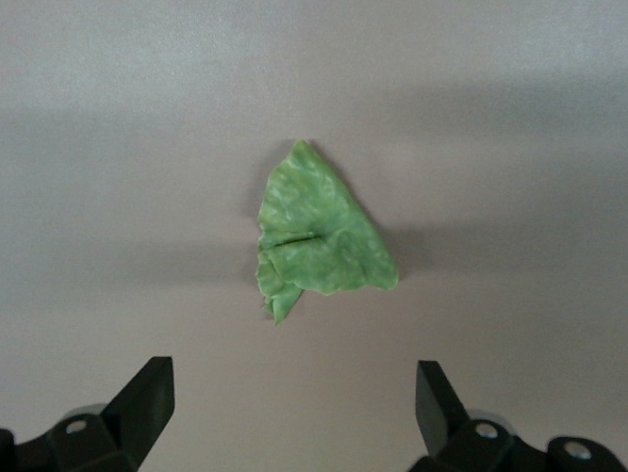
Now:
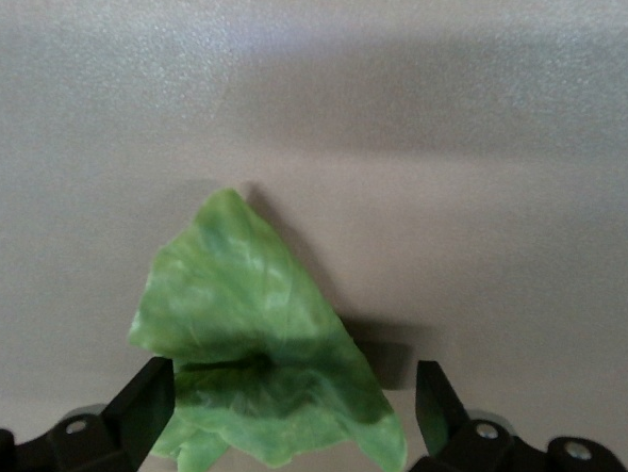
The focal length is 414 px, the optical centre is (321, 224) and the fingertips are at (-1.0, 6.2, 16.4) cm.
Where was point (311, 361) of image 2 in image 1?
[347, 226]
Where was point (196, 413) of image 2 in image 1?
[284, 267]
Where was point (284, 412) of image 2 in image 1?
[333, 259]
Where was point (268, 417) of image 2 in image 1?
[324, 262]
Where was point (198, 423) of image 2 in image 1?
[284, 278]
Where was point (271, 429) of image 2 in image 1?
[326, 270]
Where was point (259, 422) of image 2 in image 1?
[319, 265]
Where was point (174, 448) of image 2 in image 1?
[271, 294]
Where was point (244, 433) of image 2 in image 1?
[310, 274]
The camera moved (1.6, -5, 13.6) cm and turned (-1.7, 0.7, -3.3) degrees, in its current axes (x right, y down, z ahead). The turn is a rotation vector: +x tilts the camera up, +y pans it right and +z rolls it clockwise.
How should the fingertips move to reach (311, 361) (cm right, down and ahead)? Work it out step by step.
Match in image 1: (347, 226)
Lens distortion: small
Corrected for the turn = (347, 226) rotated by (1.7, -0.7, 3.3) degrees = (342, 215)
Shift in y = 215 - 361 = -146 px
Pixels from centre = 215 - 224 = -9 px
Depth = (focal length * move down - pixels from centre * move ahead) / shift = (414 * (-5) - (-9) * 13.6) / (-146) = (-2070 - (-122.4)) / (-146) = -1947.6 / (-146) = 13.3 cm
Right of the camera = (x - centre x) * depth / focal length = (311 - 321) * 13.3 / 414 = -0.3 cm
Down from the camera = (y - centre y) * depth / focal length = (361 - 224) * 13.3 / 414 = 4.4 cm
From the fingertips = (right, down, depth) - fingertips = (-0.3, 4.4, 13.3) - (-1.0, 6.2, 16.4) = (0.7, -1.8, -3.1) cm
If I closed now, would that point be between the fingertips? no
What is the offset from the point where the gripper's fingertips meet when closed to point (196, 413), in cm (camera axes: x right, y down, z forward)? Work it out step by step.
Match in image 1: (284, 267)
Lens distortion: small
Corrected for the turn = (284, 267) rotated by (1.7, -0.7, 3.3) degrees = (277, 252)
Shift in y = 252 - 413 = -161 px
Pixels from centre = 252 - 224 = 28 px
Depth = (focal length * move down - pixels from centre * move ahead) / shift = (414 * (-5) - 28 * 13.6) / (-161) = (-2070 - 380.8) / (-161) = -2450.8 / (-161) = 15.2 cm
Right of the camera = (x - centre x) * depth / focal length = (196 - 321) * 15.2 / 414 = -4.6 cm
Down from the camera = (y - centre y) * depth / focal length = (413 - 224) * 15.2 / 414 = 6.9 cm
From the fingertips = (right, down, depth) - fingertips = (-4.6, 6.9, 15.2) - (-1.0, 6.2, 16.4) = (-3.6, 0.7, -1.2) cm
If I closed now, would that point be between the fingertips? maybe
